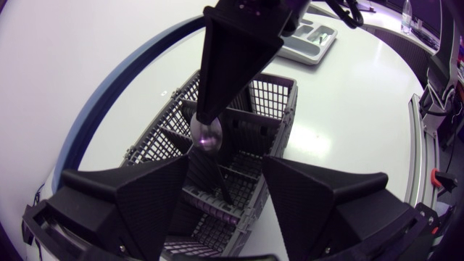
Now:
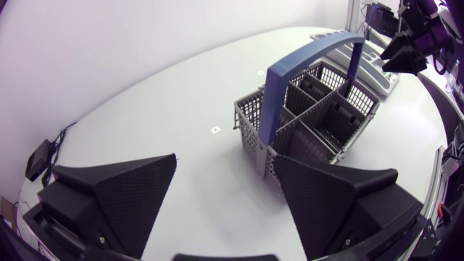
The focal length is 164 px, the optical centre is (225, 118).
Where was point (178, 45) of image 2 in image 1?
hidden
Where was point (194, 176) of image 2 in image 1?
hidden
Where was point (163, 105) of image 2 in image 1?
[91, 153]
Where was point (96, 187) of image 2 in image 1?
on the gripper
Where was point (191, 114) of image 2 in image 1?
[108, 156]
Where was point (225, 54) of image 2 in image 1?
[138, 83]
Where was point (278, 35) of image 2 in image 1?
[190, 43]
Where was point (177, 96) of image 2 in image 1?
[99, 141]
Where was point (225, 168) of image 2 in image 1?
hidden
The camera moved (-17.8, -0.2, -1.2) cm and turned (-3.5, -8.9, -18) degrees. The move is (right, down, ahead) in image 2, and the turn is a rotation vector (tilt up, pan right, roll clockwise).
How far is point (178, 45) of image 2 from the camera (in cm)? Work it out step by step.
Same point in image 1: hidden, so can't triangulate
Depth by eye ≈ 56.3 cm
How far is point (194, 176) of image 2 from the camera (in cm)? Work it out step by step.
Same point in image 1: hidden, so can't triangulate
Depth by eye ≈ 28.8 cm
